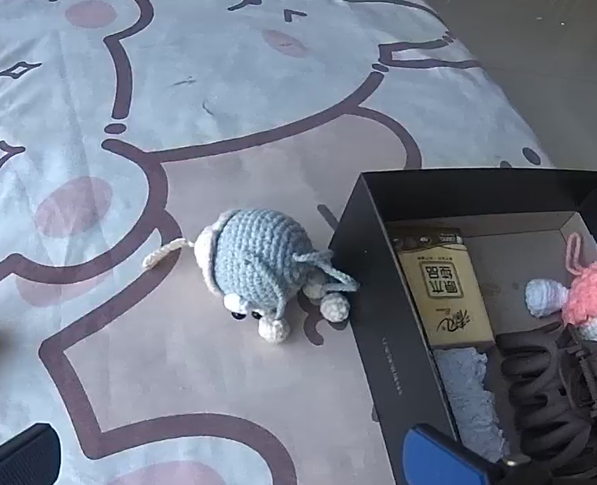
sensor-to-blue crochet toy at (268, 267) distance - 24 cm
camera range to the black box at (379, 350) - 25 cm
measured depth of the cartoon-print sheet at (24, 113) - 32 cm
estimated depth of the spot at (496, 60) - 82 cm
